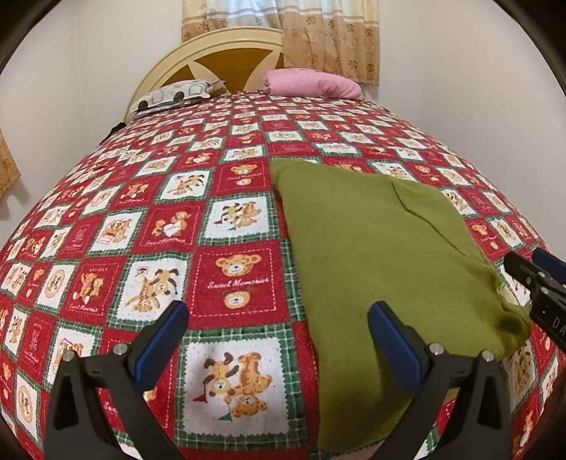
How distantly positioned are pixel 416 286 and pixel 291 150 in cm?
25.6

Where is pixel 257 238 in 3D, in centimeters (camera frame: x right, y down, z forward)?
(-1.7, -0.4, 18.6)

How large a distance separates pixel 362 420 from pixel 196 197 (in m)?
0.252

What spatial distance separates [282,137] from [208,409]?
0.391m

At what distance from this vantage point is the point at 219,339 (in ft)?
0.405

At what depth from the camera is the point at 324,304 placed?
129 millimetres

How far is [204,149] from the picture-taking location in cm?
33.7

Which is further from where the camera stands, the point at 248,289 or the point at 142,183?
the point at 142,183

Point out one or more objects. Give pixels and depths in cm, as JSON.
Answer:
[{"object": "pink pillow", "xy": [311, 83], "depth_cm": 72.0}, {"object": "patterned pillow", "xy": [177, 94], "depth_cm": 76.7}, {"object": "green knit sweater", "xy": [371, 255], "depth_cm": 15.6}]

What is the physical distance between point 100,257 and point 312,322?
0.213m

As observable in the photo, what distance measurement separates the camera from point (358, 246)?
0.529ft

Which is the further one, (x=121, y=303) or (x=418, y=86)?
(x=418, y=86)

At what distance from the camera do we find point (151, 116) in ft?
2.504

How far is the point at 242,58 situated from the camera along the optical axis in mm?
857

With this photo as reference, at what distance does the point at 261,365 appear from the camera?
111mm

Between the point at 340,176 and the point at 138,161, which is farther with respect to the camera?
the point at 138,161

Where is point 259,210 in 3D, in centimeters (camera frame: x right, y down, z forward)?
(-1.7, -3.2, 21.2)

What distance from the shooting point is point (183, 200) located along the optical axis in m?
0.230
